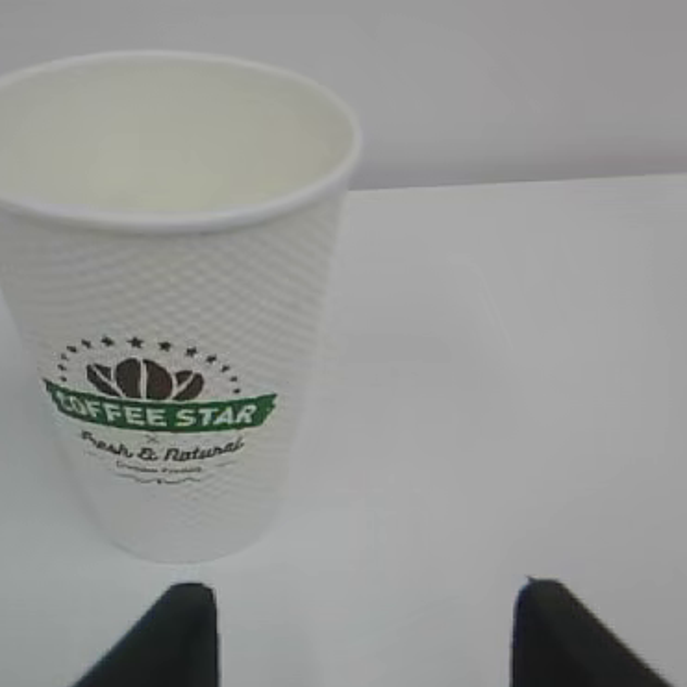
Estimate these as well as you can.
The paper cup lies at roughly 7 inches from the camera.
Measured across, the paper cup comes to 3 inches.
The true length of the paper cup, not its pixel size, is 5 inches.
